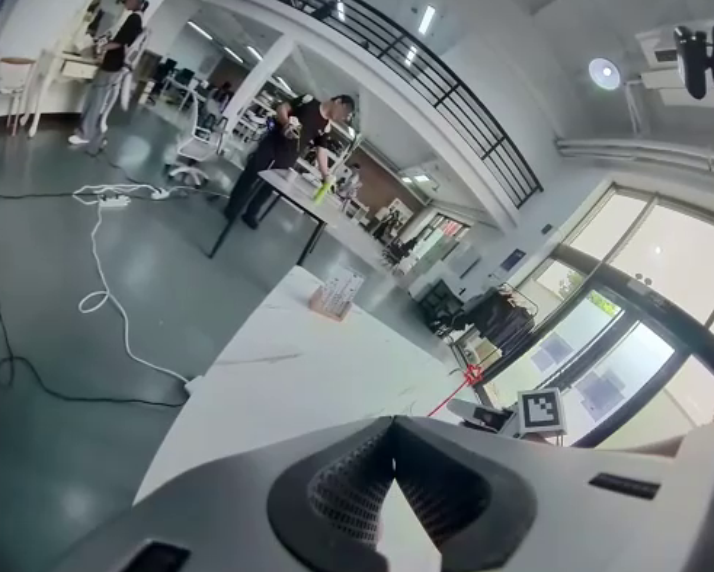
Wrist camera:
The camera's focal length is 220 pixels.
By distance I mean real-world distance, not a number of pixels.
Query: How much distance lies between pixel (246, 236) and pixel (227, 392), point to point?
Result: 7.3 ft
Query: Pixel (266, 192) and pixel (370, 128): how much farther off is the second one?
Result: 8.8 ft
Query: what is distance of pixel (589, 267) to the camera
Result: 7.2 ft
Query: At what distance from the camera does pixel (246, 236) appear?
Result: 7.2 ft
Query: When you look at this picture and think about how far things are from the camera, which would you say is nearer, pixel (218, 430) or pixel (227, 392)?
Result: Pixel (218, 430)
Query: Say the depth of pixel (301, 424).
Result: 1.0 ft
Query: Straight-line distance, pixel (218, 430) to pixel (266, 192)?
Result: 8.1 ft
